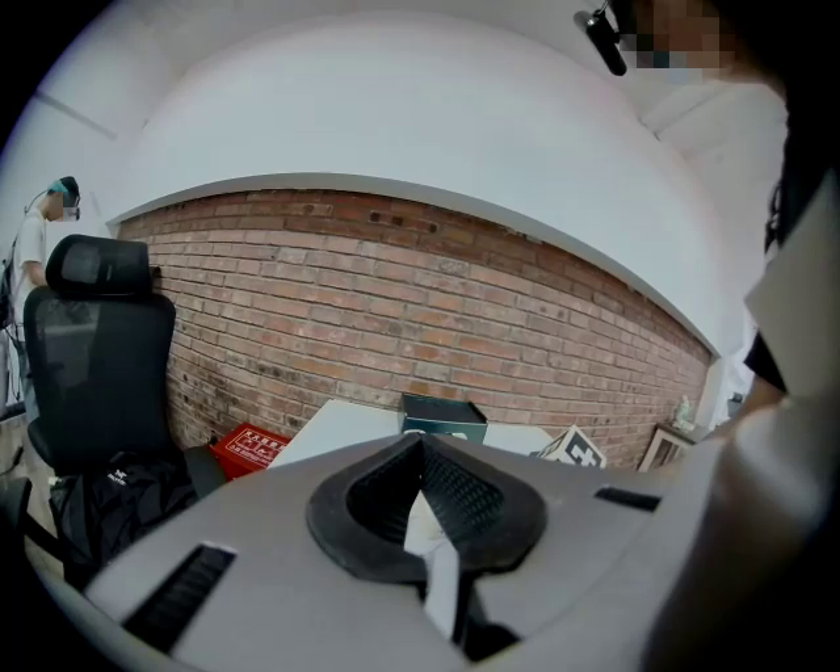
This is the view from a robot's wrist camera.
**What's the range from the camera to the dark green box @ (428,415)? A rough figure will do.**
About 52 cm

